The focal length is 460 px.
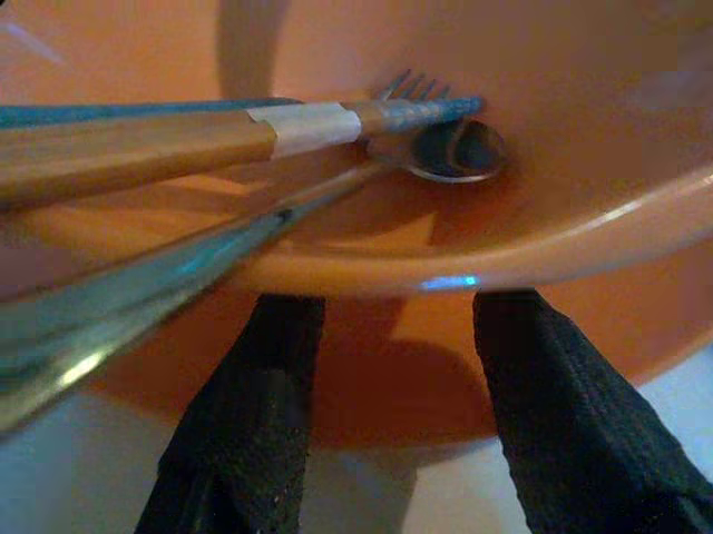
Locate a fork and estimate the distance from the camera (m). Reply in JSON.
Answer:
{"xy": [407, 87], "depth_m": 0.142}

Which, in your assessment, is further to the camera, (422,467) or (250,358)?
(422,467)

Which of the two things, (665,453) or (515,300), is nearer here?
(665,453)

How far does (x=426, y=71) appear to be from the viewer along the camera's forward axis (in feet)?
0.470

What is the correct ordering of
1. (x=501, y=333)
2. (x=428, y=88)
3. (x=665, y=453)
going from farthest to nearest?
(x=428, y=88) > (x=501, y=333) > (x=665, y=453)

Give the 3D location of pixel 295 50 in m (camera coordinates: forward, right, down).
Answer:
(0.148, -0.021, -0.072)

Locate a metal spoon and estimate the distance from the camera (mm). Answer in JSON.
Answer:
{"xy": [447, 151], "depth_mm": 128}

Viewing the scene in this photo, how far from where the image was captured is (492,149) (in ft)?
0.424

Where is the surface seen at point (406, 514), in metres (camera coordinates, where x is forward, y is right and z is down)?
(0.097, 0.010, 0.053)

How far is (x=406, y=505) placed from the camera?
9.8 centimetres

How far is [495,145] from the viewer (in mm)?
130

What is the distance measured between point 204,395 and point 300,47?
123 millimetres

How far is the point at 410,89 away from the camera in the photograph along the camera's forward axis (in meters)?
0.141

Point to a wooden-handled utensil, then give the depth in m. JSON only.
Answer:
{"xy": [133, 151], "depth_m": 0.061}

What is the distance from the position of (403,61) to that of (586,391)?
0.120 metres

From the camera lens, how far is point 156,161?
0.206ft

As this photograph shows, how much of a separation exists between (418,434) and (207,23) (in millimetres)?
137

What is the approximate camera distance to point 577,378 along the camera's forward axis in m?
0.064

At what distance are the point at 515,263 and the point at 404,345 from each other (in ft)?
0.158

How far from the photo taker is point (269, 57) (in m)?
0.147
